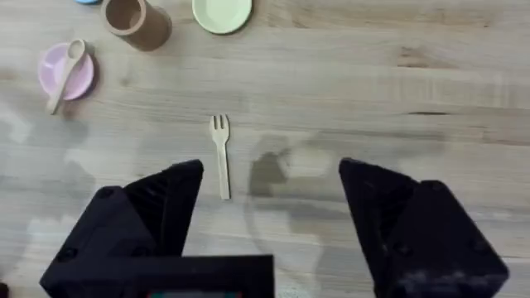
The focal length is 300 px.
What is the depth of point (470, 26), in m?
0.382
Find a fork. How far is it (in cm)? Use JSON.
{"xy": [219, 125], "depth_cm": 40.3}
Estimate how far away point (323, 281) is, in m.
0.389
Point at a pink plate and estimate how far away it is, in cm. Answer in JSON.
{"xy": [52, 62], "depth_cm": 42.2}
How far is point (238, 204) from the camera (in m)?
0.401
